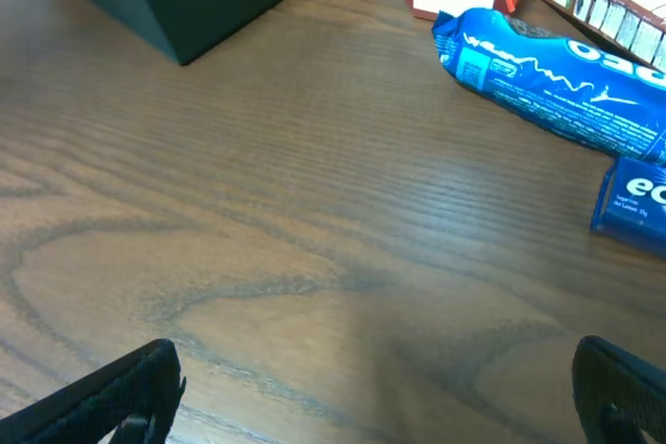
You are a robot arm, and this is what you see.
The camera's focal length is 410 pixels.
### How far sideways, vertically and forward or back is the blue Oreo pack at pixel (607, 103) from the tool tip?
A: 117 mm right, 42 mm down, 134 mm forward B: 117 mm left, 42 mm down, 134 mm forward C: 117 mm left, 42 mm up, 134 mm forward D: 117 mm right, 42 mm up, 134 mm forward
D

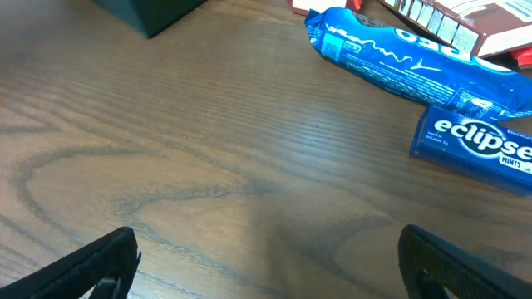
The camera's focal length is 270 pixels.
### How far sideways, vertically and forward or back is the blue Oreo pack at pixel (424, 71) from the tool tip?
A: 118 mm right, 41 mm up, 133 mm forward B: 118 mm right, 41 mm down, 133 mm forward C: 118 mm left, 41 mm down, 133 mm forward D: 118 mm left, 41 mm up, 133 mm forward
A

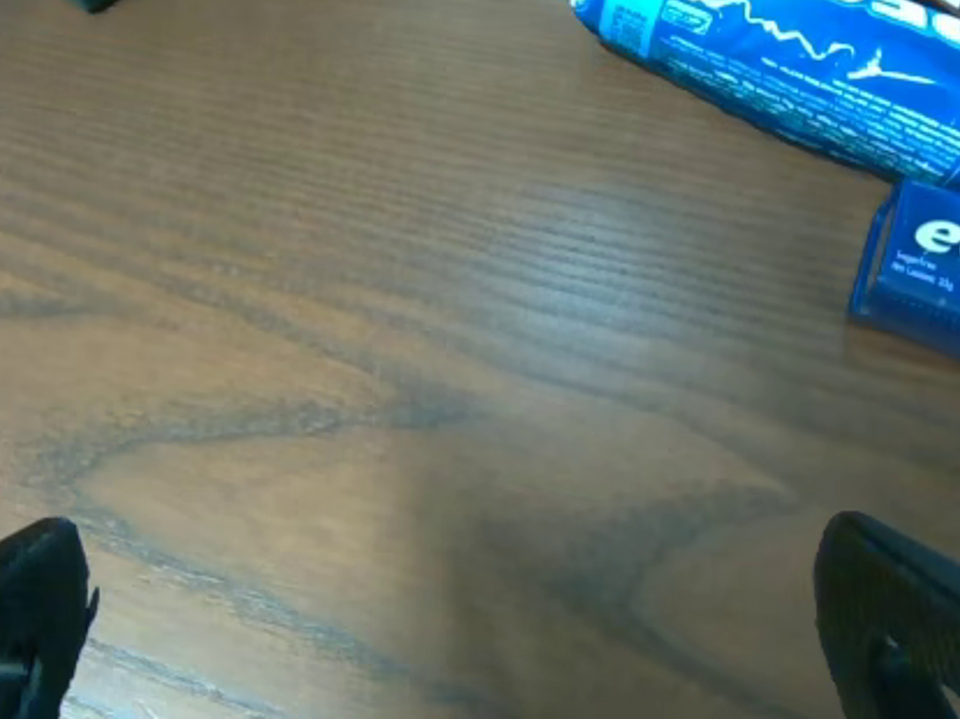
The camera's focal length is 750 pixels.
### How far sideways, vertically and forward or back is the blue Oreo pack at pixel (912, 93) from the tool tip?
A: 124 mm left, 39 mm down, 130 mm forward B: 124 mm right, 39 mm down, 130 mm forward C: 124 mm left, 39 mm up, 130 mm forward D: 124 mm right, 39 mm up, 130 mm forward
D

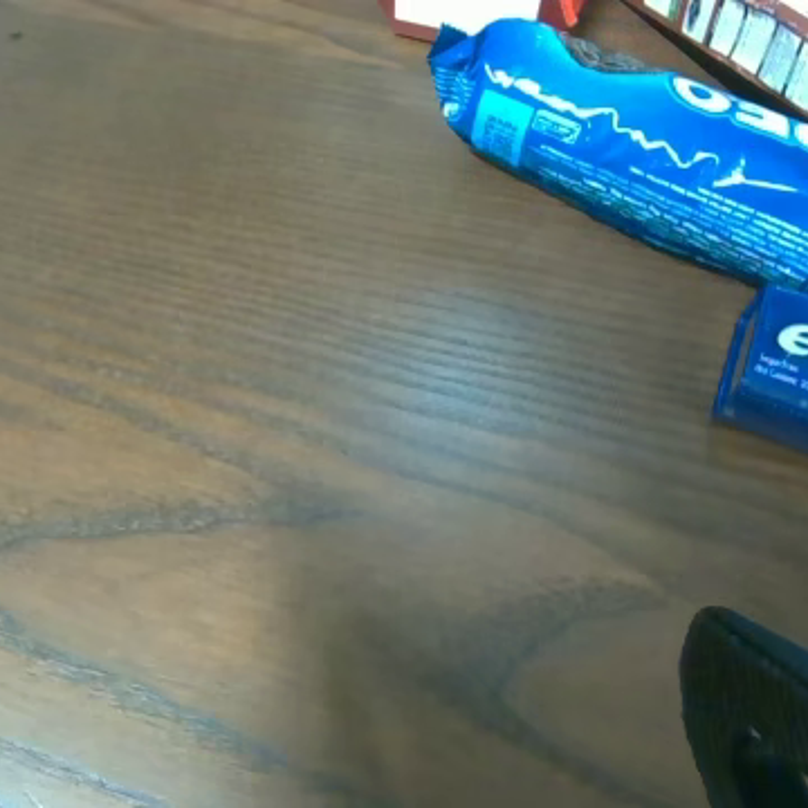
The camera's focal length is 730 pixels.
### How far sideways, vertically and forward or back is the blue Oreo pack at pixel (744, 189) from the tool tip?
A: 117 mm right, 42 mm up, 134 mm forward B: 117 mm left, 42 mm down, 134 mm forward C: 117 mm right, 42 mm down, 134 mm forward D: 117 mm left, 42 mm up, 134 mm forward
A

